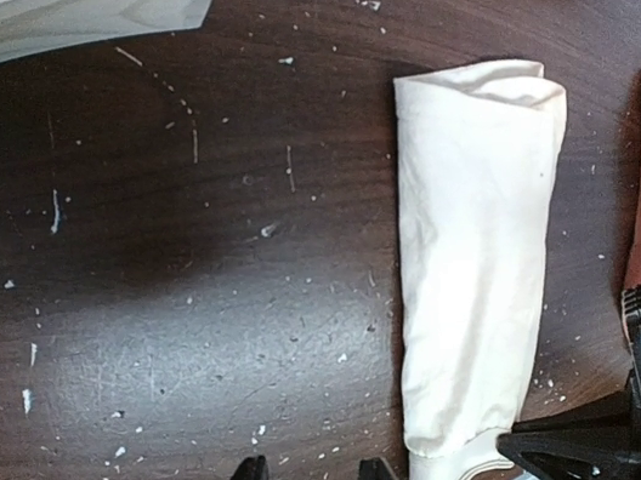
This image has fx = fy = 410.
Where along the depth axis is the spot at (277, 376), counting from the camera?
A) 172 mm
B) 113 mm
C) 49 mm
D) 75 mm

A

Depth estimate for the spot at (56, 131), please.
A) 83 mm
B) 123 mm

B

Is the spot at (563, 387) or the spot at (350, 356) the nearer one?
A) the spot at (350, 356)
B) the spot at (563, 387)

A

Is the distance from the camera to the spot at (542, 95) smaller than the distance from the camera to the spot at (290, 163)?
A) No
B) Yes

A

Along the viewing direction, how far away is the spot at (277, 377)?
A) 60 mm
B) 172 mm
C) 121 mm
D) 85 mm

B

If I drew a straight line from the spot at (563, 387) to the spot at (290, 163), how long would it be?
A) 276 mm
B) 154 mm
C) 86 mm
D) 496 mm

A

